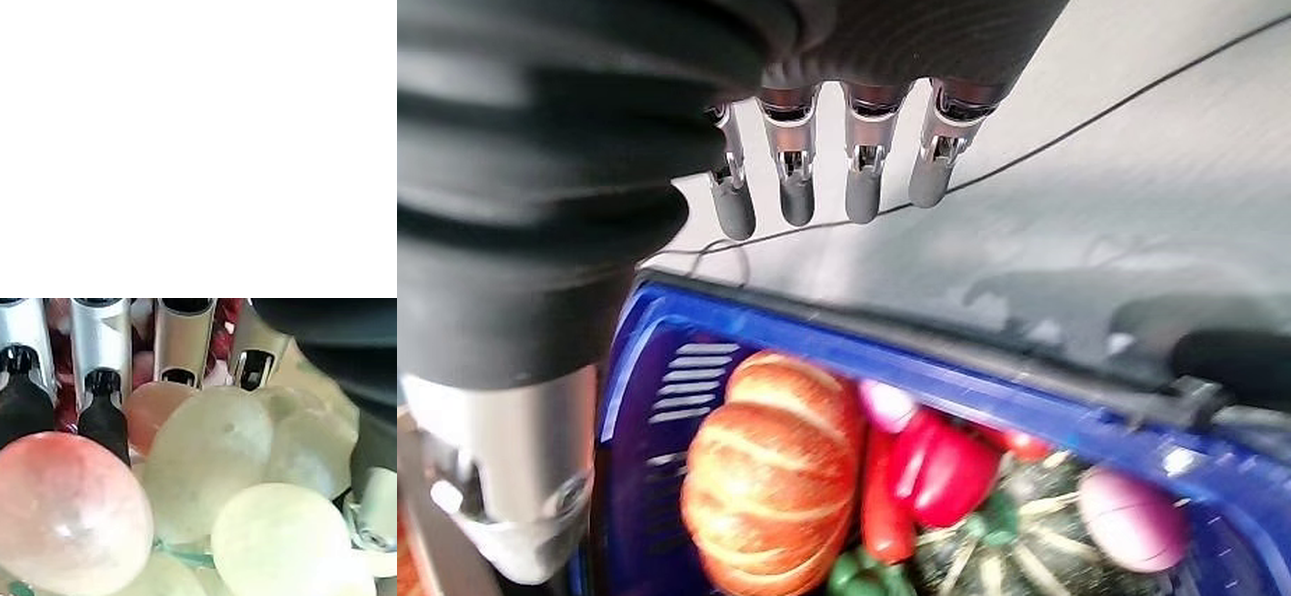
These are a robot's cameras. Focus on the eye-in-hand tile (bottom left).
Which is closest to the camera between the spot at 384,446 and the spot at 86,308?
Answer:
The spot at 384,446
Camera-to-spot at 295,327 range?
Answer:
6.3 centimeters
Which object has the greater depth, the spot at 340,320 or the spot at 109,497?
Answer:
The spot at 109,497
Does the spot at 192,520 fall at a range of less than 5 centimeters from the camera?
Answer:
No
What's the depth of the spot at 29,311 in this frame?
Answer:
11.1 centimeters
If I drew a straight line from the spot at 109,497 to the spot at 384,446, how long would it be?
Answer:
4.6 centimeters
What is the direct line distance between the spot at 29,311 and the spot at 295,327?
Answer:
7.5 centimeters
Can you estimate how far the spot at 86,308 is from the spot at 340,320?
Answer:
7.9 centimeters
